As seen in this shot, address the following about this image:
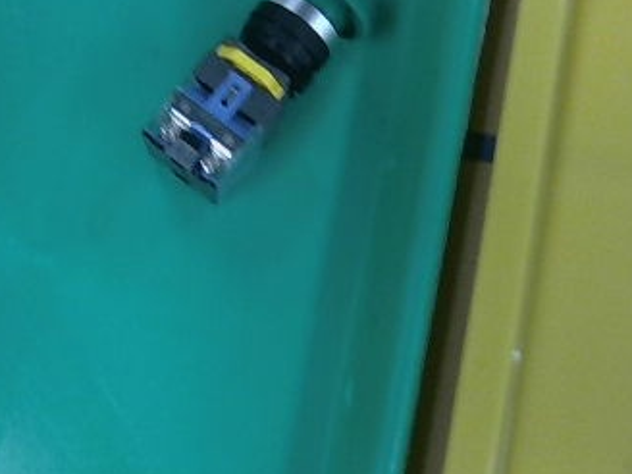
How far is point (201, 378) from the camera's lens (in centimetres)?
29.2

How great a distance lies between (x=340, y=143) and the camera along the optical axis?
30.7 centimetres

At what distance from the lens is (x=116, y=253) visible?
0.29m

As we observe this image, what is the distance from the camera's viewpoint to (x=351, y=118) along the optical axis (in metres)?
0.31

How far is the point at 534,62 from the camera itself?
286 mm

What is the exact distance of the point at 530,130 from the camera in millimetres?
283

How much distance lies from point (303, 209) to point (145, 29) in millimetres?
83

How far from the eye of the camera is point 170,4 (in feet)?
1.01

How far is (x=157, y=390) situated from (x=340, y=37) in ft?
0.42

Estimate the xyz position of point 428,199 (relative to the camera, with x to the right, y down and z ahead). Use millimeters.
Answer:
(35, -12, 283)

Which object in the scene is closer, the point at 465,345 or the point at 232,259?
the point at 465,345

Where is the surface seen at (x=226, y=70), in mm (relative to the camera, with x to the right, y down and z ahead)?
(-27, -51, 272)

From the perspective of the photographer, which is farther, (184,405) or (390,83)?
(390,83)

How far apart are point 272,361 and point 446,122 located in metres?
0.10

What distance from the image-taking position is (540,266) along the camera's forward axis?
1.002ft

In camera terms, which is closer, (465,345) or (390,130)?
(465,345)

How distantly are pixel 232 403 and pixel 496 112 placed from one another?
0.429ft

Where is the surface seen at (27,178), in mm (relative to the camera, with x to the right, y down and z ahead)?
(-97, -20, 296)

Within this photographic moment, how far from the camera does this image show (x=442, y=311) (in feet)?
0.98

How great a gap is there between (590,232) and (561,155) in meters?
0.03

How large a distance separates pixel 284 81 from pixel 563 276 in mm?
114
